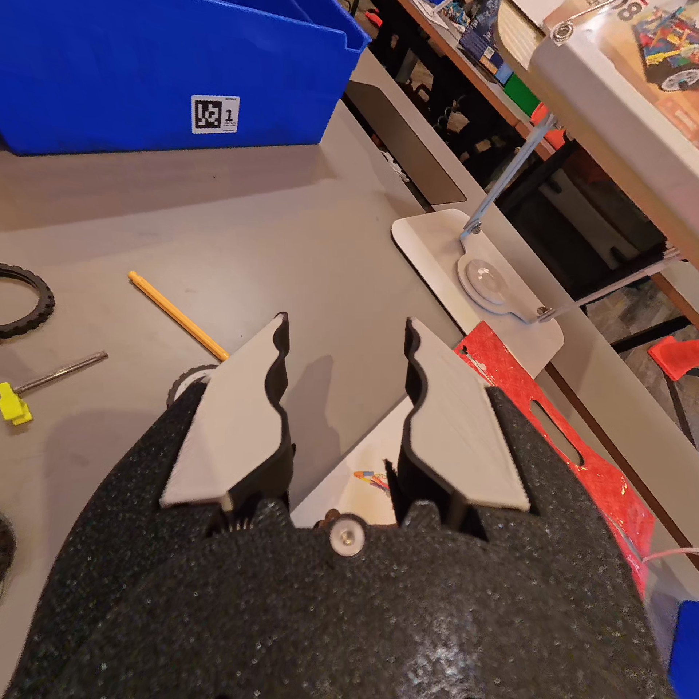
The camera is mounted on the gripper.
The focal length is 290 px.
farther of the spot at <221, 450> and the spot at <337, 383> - The spot at <337, 383>.
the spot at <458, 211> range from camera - 40.4cm.
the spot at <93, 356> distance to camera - 16.0cm.
